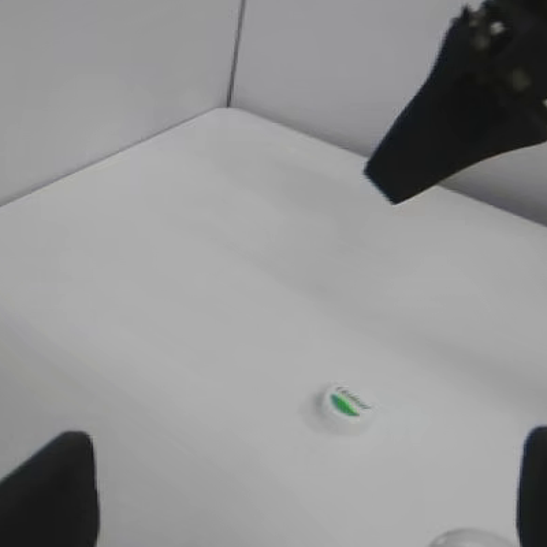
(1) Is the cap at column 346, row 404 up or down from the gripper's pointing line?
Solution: down
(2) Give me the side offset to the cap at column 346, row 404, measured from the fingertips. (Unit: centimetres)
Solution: right by 2.9 centimetres
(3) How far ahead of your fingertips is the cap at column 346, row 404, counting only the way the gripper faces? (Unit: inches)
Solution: 10.6 inches
